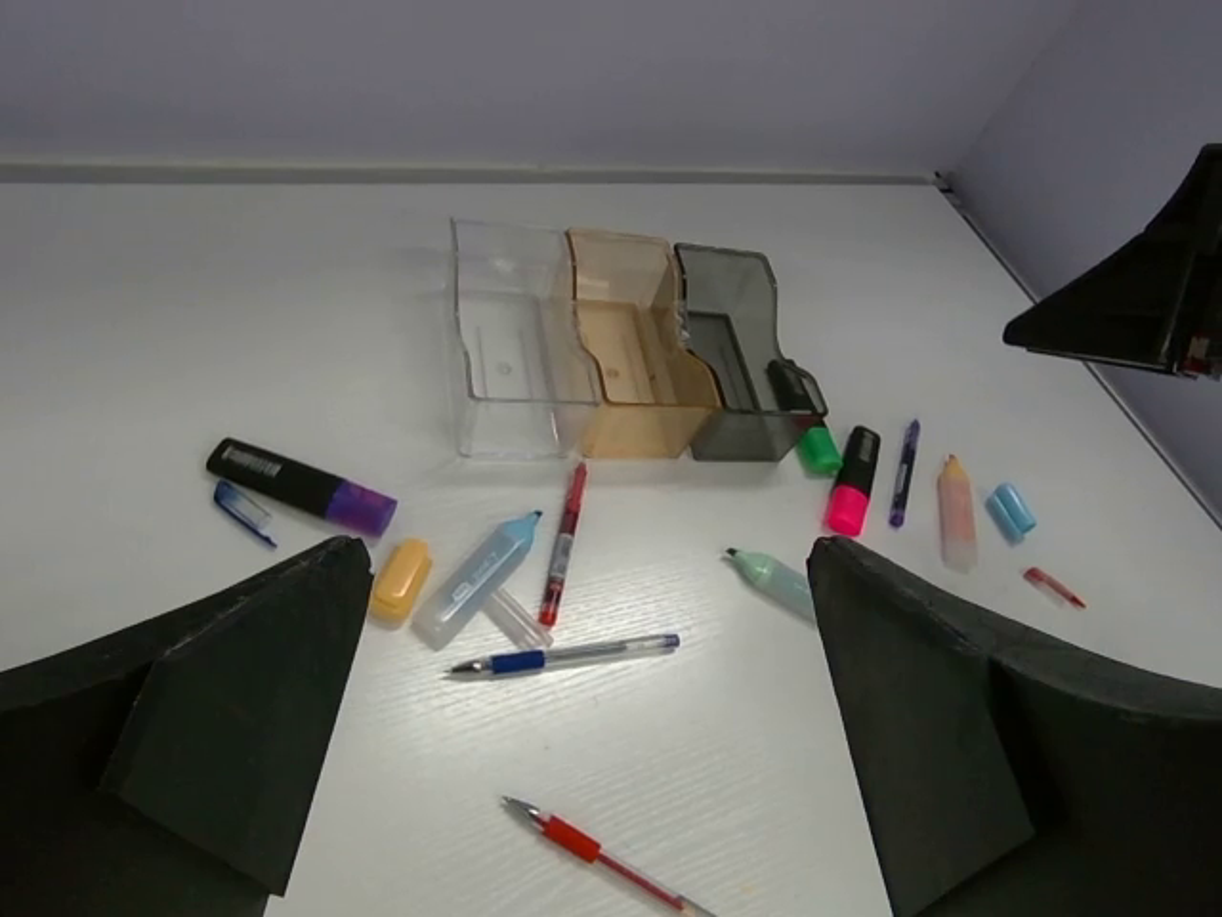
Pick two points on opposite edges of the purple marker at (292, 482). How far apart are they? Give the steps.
True size ≈ 10.6 cm
Opposite edges: (213, 451), (388, 521)
Size in the image = √((388 − 213)² + (521 − 451)²) = 188 px
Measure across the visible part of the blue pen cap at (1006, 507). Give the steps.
True size ≈ 4.0 cm
Opposite edges: (994, 488), (1024, 533)
Size in the image = √((1024 − 994)² + (533 − 488)²) = 54 px
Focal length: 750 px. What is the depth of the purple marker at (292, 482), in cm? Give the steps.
Distance from the camera = focal length × true size ÷ size in the image = 750 × 10.6 ÷ 188 = 42.3 cm
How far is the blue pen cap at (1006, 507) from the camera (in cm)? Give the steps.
Distance from the camera = focal length × true size ÷ size in the image = 750 × 4.0 ÷ 54 = 55.6 cm
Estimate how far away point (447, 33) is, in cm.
56.7
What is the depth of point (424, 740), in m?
0.376
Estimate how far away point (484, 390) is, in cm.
51.2
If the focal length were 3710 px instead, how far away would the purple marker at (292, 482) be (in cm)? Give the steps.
Distance from the camera = focal length × true size ÷ size in the image = 3710 × 10.6 ÷ 188 = 209.2 cm
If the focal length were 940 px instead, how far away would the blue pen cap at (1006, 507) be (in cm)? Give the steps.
Distance from the camera = focal length × true size ÷ size in the image = 940 × 4.0 ÷ 54 = 69.6 cm
